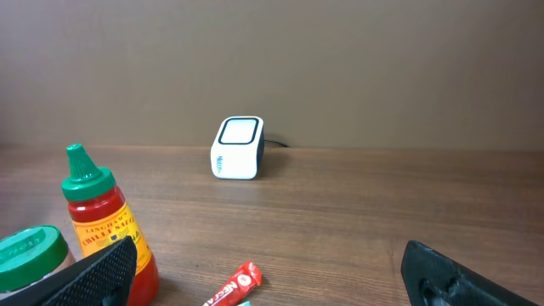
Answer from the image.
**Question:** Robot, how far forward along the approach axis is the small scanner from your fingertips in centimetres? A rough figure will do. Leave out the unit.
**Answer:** 41

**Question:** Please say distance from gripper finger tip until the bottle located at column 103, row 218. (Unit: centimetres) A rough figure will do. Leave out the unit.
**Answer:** 21

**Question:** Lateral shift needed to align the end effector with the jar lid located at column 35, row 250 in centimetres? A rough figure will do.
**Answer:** 23 to the left

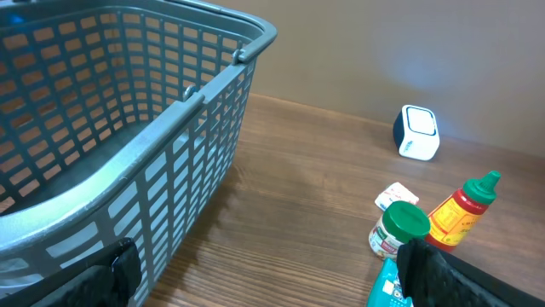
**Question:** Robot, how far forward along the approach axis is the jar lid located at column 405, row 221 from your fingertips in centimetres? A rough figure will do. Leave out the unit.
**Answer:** 26

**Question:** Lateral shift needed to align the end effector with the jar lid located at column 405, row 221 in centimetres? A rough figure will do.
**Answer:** 20 to the right

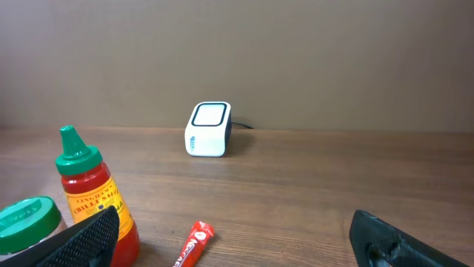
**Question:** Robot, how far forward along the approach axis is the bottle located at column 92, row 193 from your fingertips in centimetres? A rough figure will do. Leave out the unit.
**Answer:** 12

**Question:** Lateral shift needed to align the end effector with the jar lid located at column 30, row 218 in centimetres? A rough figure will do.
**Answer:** 23 to the left

